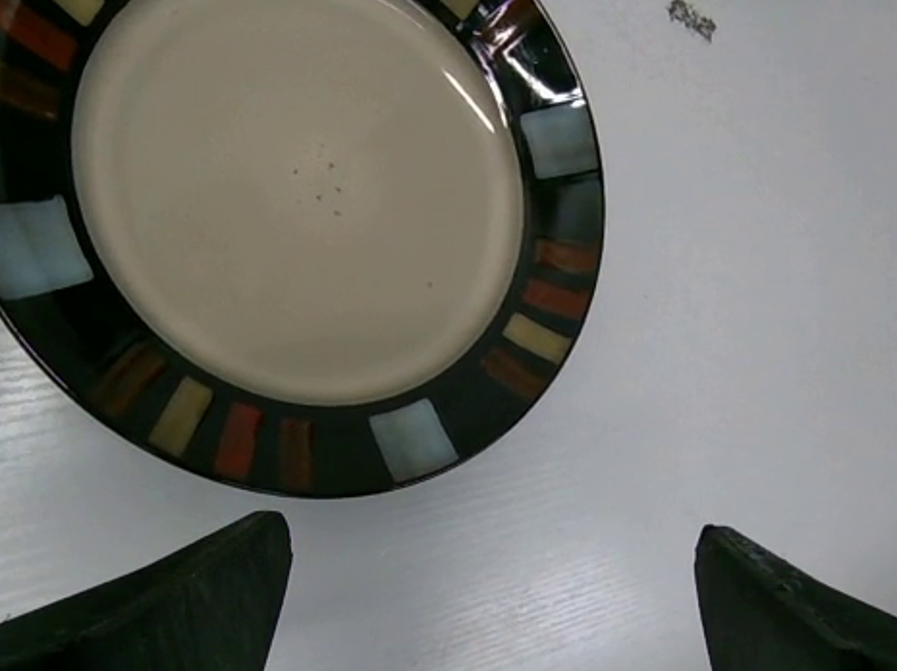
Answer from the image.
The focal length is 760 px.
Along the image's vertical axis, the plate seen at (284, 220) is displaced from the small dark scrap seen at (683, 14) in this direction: down.
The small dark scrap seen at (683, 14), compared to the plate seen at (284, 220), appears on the right side in the image.
